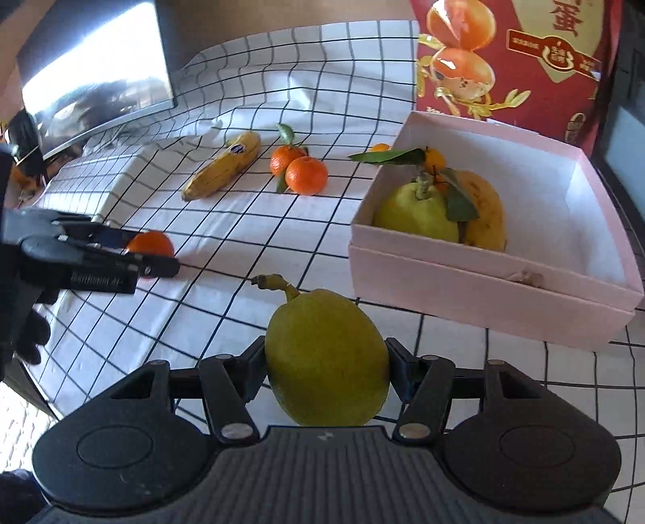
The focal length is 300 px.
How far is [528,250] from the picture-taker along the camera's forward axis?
218mm

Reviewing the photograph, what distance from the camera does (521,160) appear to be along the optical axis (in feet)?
0.825

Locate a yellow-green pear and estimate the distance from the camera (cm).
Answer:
(327, 359), 10.2 cm

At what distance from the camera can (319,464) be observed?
4.5 cm

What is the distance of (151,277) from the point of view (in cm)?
21.3

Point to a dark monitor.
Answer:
[97,77]

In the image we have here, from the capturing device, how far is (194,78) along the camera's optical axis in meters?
0.440

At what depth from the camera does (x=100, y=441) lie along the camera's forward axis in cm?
4.0

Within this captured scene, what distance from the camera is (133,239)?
230 mm

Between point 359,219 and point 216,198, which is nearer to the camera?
point 359,219

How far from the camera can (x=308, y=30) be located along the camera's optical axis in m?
0.365

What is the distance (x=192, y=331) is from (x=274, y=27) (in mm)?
481

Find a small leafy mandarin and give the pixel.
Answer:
(435,158)

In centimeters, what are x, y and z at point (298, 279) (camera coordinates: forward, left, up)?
(23.5, 2.2, -0.7)

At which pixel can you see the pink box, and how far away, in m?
[484,282], 0.153 m

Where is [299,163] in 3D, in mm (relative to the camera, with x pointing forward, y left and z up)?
(287, 27, 107)

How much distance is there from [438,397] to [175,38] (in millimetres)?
688

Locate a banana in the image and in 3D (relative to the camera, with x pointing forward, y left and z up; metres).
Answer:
(486, 210), at (0.208, -0.125, 0.047)

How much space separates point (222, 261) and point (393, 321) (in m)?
0.158

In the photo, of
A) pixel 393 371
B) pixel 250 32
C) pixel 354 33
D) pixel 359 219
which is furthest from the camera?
pixel 250 32

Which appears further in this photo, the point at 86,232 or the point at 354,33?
the point at 354,33

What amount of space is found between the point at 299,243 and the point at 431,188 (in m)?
0.125
